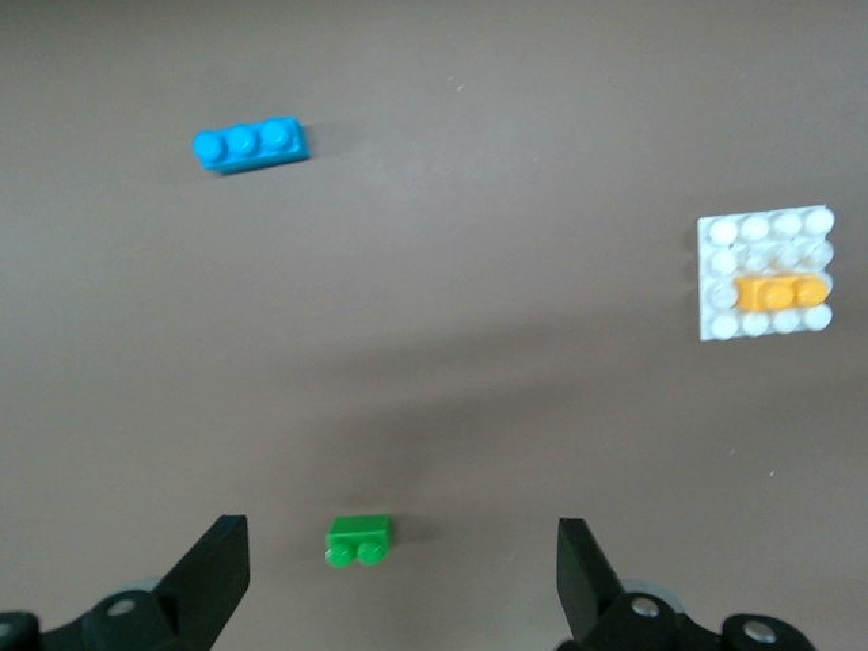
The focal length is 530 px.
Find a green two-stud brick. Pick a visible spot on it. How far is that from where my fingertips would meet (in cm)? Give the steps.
Where the fingertips would meet: at (405, 530), depth ≈ 16.4 cm
Green two-stud brick: at (360, 540), depth ≈ 55.6 cm
Forward = object depth − fingertip depth = 55.6 − 16.4 = 39.2 cm
Right of the fingertips ≈ -7.3 cm
Down from the fingertips ≈ 16.0 cm
Distance = √(forward² + right² + down²) = √(39.2² + (-7.3)² + 16.0²) = 43.0 cm
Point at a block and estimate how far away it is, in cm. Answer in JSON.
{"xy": [780, 292], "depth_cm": 50.0}
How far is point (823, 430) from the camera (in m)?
0.574
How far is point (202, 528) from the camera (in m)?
0.596
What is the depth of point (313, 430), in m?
0.575
